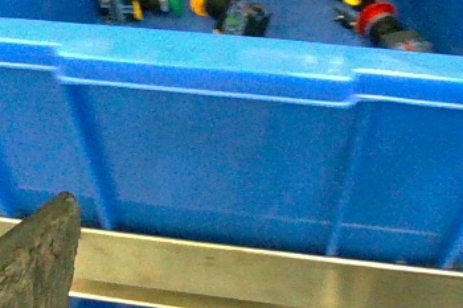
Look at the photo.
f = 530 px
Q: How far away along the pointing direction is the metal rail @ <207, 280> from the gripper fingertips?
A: 14.4 cm
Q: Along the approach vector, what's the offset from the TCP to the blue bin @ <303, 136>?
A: 12.6 cm
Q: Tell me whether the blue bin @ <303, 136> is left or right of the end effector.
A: Right
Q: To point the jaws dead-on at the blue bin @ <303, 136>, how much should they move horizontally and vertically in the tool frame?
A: 1.9 cm right, 6.9 cm down
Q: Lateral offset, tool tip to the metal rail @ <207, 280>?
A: 3.0 cm left
